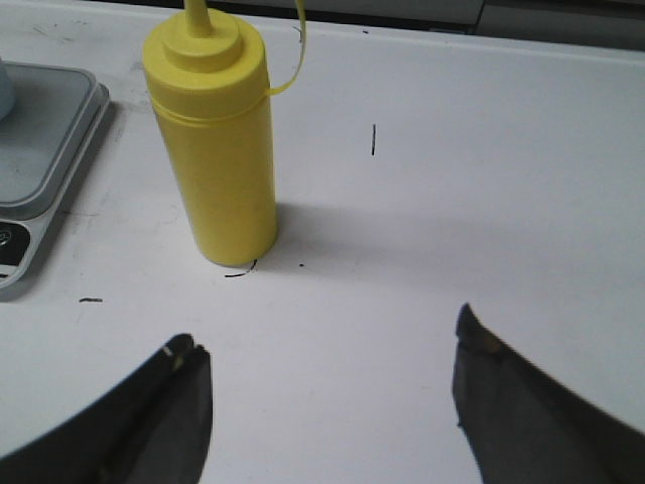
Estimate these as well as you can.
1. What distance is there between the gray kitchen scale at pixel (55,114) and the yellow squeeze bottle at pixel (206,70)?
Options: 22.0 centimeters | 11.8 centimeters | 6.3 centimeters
22.0 centimeters
